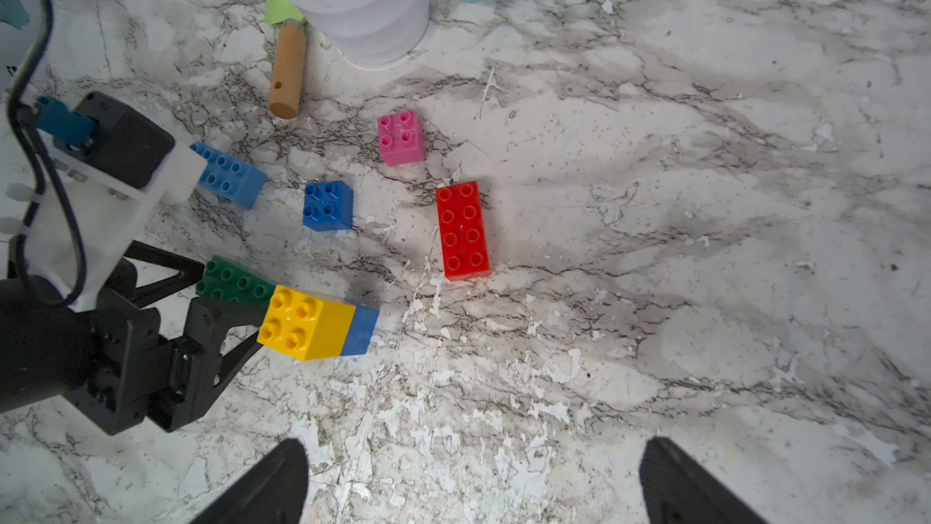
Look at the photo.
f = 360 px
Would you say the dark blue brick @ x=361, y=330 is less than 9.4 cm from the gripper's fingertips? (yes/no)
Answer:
no
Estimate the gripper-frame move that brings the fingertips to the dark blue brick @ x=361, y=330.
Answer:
7.4 cm left, 6.5 cm down, 14.0 cm forward
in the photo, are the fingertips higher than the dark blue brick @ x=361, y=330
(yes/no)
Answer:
no
